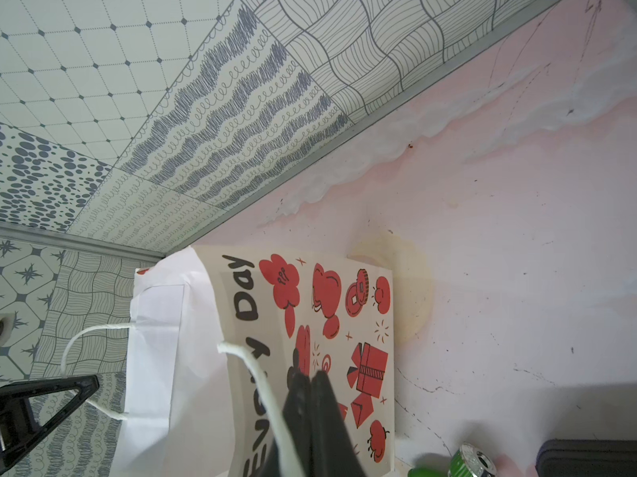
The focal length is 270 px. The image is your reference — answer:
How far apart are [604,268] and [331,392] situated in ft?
1.059

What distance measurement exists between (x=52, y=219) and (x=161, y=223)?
25.5 centimetres

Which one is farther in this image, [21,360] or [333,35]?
[21,360]

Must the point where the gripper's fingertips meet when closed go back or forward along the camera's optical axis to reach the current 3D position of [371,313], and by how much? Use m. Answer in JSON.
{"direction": "forward", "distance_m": 0.170}

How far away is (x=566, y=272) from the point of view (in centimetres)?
28.0

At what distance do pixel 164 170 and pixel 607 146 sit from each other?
68.2cm

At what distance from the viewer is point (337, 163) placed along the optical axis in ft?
1.645

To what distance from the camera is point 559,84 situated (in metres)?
0.318

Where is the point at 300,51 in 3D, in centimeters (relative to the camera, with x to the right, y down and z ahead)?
(-2.6, -25.2, 37.8)

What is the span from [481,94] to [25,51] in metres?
0.607

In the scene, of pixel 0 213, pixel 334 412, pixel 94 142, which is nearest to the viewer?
pixel 334 412

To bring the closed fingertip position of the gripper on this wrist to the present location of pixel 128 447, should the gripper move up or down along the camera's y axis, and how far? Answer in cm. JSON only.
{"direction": "down", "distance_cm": 10.2}

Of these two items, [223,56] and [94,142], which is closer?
[223,56]

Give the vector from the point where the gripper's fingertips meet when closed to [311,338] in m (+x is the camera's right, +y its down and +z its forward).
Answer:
(-0.001, 0.014, 0.084)

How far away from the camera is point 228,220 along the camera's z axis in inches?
27.31

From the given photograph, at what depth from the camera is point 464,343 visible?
0.318m

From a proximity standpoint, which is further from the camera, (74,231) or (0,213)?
(74,231)

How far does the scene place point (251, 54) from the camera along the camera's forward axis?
0.372m

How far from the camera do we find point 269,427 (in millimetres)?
127

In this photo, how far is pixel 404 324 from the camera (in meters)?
0.363

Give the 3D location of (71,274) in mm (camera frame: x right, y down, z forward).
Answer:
(-707, 97, 735)

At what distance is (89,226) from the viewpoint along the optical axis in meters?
0.711

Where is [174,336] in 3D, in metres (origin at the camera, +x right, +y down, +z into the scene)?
(-0.112, 0.071, 0.204)

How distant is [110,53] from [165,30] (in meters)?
0.087

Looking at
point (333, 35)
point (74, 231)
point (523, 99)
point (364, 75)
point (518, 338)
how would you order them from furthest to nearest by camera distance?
point (74, 231) > point (364, 75) > point (333, 35) > point (523, 99) > point (518, 338)

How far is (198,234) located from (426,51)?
2.329 ft

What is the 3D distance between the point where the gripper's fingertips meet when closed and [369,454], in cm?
20.1
